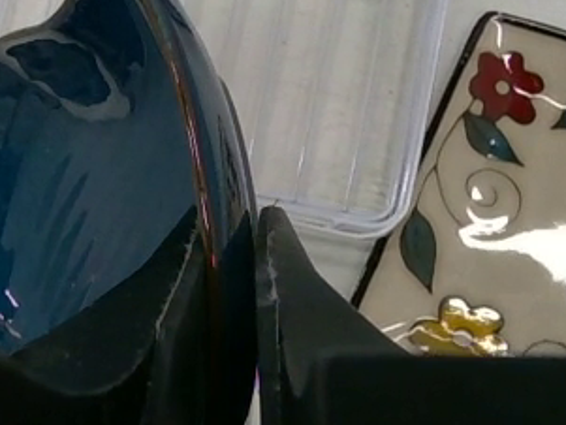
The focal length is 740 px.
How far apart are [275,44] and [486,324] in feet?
0.67

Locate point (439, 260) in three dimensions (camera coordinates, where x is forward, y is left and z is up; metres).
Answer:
(0.406, -0.085, -0.025)

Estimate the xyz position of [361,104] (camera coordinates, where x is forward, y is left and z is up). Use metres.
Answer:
(0.435, -0.047, 0.064)

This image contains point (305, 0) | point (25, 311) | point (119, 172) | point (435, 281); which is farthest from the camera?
point (305, 0)

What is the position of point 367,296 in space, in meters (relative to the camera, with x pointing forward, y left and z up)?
(0.406, -0.046, -0.045)

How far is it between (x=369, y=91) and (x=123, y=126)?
0.888ft

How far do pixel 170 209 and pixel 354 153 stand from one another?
27.2 centimetres

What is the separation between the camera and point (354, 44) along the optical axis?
1.443ft

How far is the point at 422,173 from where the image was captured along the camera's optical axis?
1.330 ft

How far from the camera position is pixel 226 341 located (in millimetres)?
120

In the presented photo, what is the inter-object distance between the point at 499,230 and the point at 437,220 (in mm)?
33

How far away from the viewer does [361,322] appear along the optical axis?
91mm

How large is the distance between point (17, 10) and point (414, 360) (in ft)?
1.67

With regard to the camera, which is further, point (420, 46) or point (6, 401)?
point (420, 46)

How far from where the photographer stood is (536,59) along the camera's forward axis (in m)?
0.41

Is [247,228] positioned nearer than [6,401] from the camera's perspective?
No

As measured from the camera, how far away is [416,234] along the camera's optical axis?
0.41 m

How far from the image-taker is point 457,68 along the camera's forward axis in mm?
408

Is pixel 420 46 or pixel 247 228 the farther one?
pixel 420 46

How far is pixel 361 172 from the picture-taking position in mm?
431

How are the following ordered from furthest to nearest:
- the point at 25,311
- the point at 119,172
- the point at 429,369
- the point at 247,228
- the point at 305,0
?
the point at 305,0
the point at 25,311
the point at 119,172
the point at 247,228
the point at 429,369

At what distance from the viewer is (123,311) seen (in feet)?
0.30

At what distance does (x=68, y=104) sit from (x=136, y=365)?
5.63 inches
